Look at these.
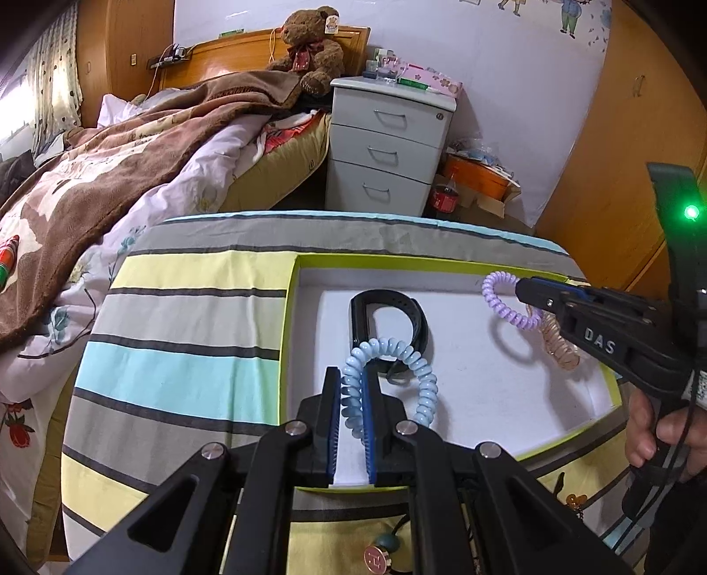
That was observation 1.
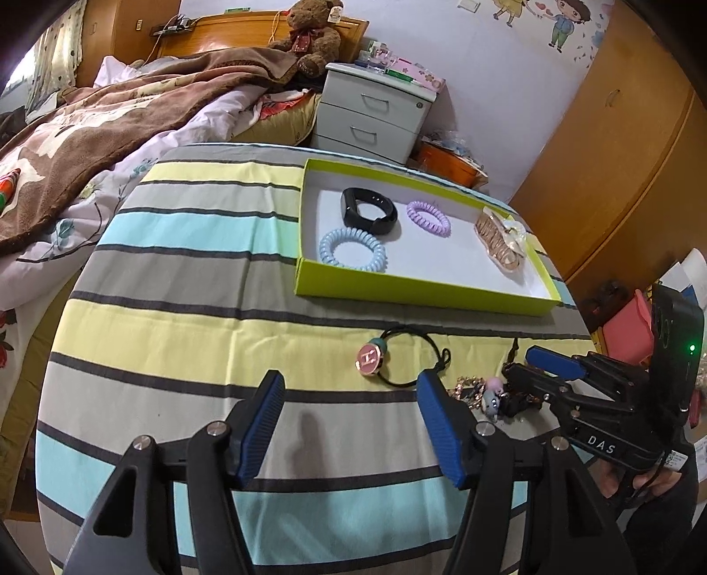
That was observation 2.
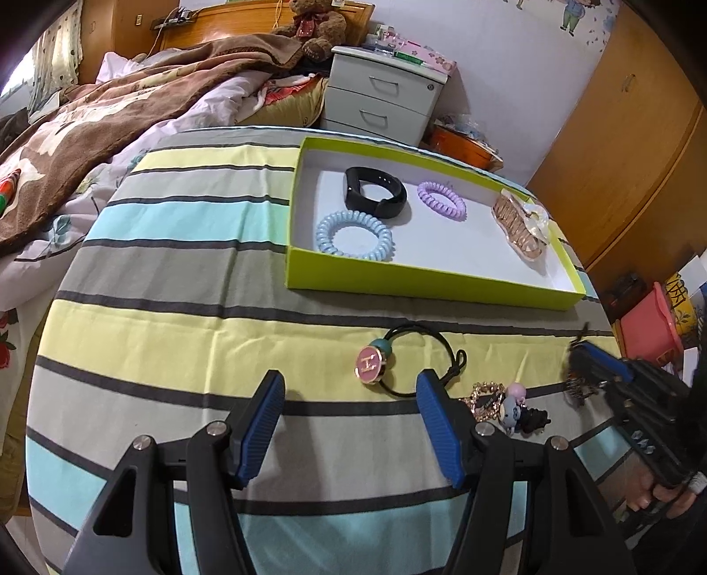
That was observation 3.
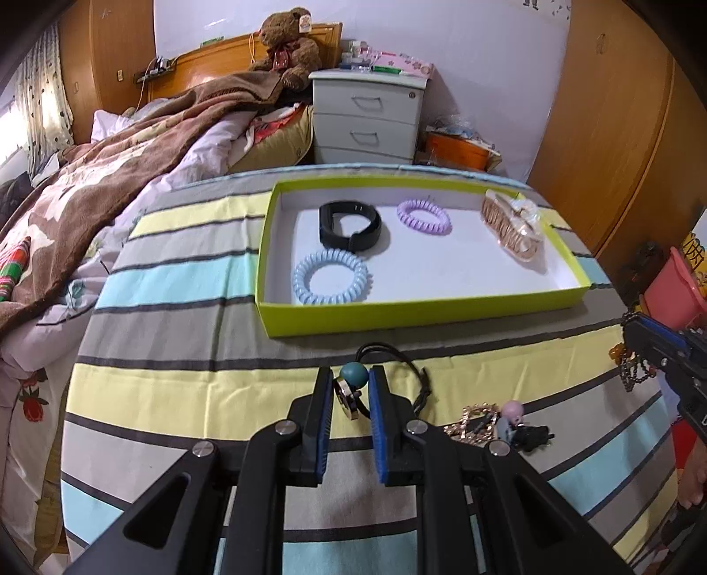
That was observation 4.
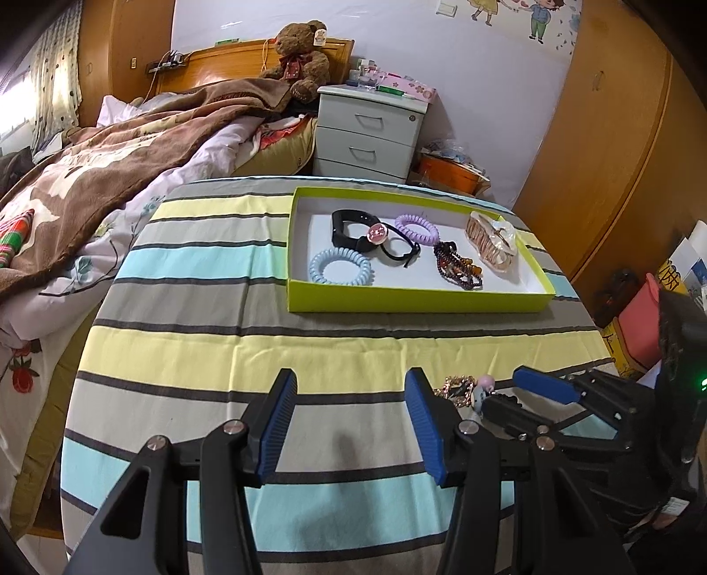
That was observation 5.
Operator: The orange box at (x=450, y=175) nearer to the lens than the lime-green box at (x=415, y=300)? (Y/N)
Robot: N
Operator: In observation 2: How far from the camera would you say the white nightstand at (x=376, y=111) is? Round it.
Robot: The depth is 0.78 m.
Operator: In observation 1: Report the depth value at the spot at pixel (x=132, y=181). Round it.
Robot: The depth is 0.41 m.
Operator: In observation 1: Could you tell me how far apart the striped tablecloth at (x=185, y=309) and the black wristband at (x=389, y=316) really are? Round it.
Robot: They're about 0.16 m apart.
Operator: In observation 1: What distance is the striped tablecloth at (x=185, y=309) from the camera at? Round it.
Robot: The striped tablecloth at (x=185, y=309) sits about 0.19 m away.
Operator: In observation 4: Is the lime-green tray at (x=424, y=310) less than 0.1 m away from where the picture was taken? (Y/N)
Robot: N
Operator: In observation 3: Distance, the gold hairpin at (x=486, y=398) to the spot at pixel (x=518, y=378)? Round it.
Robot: It's about 0.04 m.
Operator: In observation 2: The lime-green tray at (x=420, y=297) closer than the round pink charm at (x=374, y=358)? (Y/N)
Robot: N
